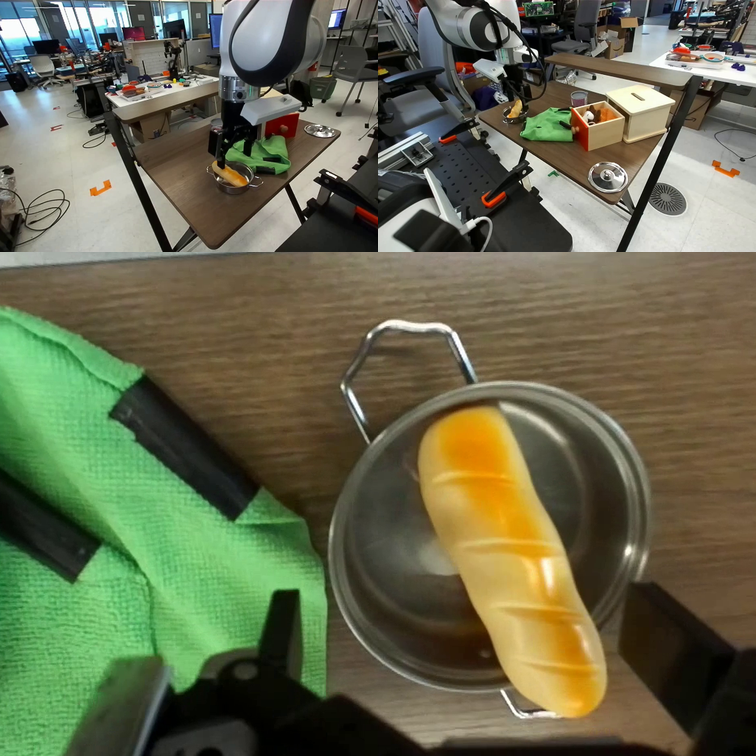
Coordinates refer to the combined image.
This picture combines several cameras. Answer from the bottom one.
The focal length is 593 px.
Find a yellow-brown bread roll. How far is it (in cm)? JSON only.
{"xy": [514, 568], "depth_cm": 17.1}
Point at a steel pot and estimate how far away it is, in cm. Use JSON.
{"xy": [406, 575], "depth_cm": 21.0}
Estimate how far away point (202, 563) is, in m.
0.20
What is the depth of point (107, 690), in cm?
10.5
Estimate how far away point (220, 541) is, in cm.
19.2
